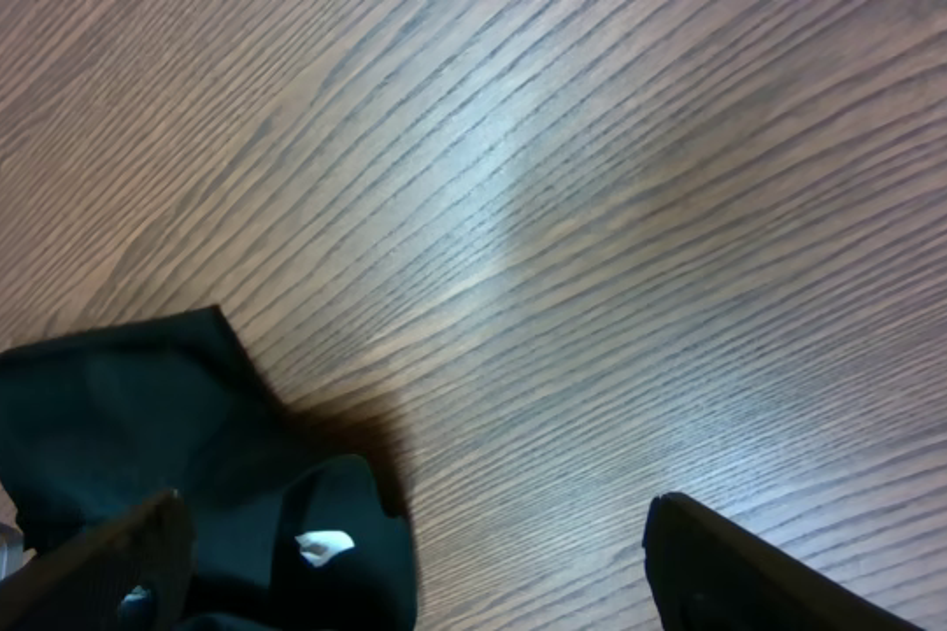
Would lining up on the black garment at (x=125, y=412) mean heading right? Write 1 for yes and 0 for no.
0
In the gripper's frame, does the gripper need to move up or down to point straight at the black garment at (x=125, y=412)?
down
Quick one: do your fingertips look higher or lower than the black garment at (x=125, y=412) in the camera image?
lower
